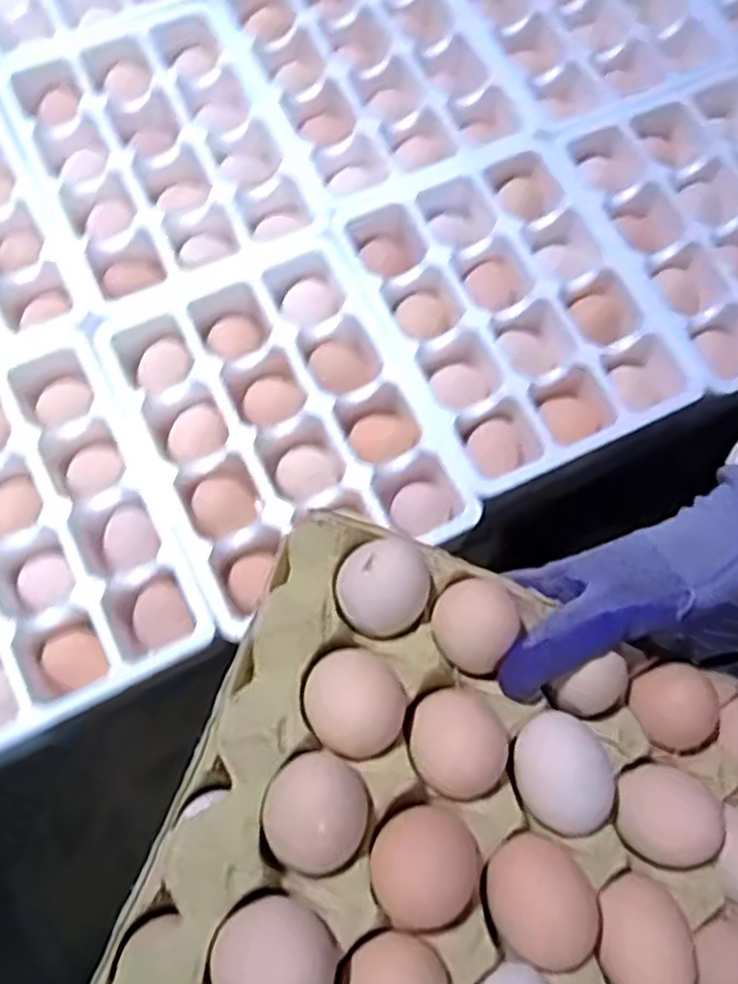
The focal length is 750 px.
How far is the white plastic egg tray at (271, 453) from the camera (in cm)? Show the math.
Endpoints: (286, 246), (398, 527)
True size ≈ 21.4 cm
Size in pixels = √((398 − 286)² + (527 − 246)²) = 302 px
Distance = focal length × true size / size in pixels = 750 × 21.4 / 302 = 53.1 cm
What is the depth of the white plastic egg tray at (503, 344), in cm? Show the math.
Endpoints: (441, 161), (581, 453)
True size ≈ 24.4 cm
Size in pixels = √((581 − 441)² + (453 − 161)²) = 324 px
Distance = focal length × true size / size in pixels = 750 × 24.4 / 324 = 56.5 cm
